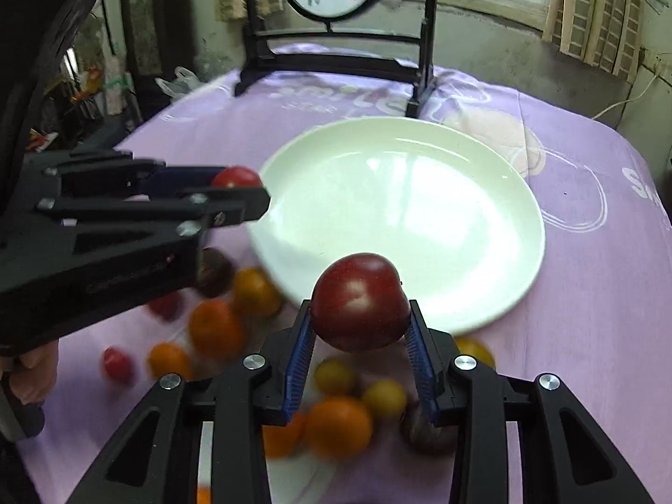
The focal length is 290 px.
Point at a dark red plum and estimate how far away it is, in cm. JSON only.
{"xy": [359, 303], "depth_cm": 10.1}
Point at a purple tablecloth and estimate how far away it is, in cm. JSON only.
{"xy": [593, 291], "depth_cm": 19.5}
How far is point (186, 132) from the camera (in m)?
0.376
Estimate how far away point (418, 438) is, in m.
0.130
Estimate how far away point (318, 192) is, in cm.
27.4
